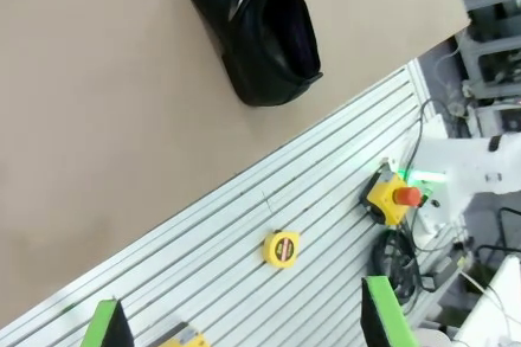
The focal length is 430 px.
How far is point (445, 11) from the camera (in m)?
0.770
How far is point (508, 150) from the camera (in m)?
0.706
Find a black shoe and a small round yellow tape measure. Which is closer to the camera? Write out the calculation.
Black shoe: pixel (253, 7), depth ≈ 41.5 cm
Small round yellow tape measure: pixel (282, 244), depth ≈ 69.4 cm
Comparison: 41.5 < 69.4
Closer to the camera: black shoe
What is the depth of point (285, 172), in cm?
71.9
